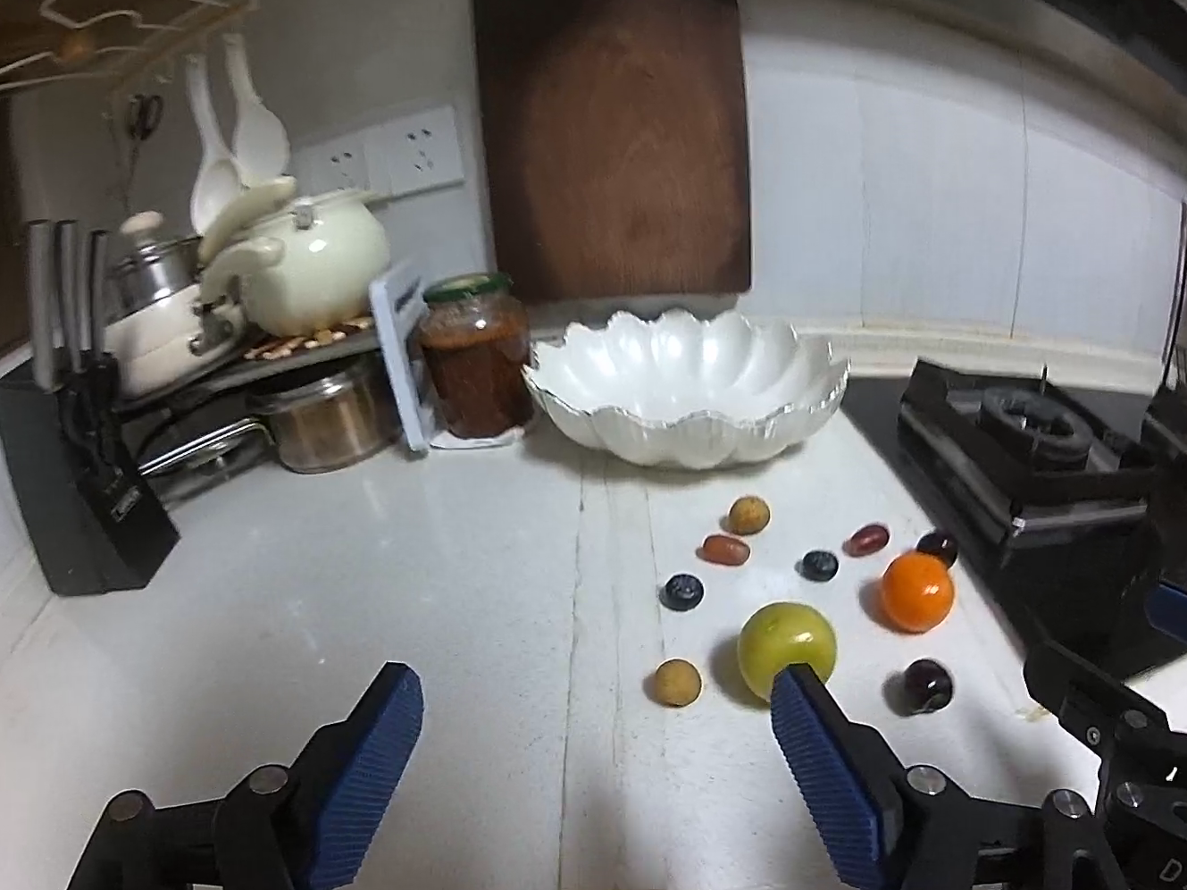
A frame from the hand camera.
[request] A speaker who always confuses left and right asks for 'the right one' of the green apple near (782, 633) and the jar near (475, 342) in this picture. Which do they actually want, the green apple near (782, 633) or the jar near (475, 342)? Answer in JSON.
[reply] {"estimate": "the jar"}
[request] If the green apple near (782, 633) is towed to the left on screen, is it being pulled toward the jar near (475, 342)? Answer in JSON.
[reply] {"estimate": "yes"}
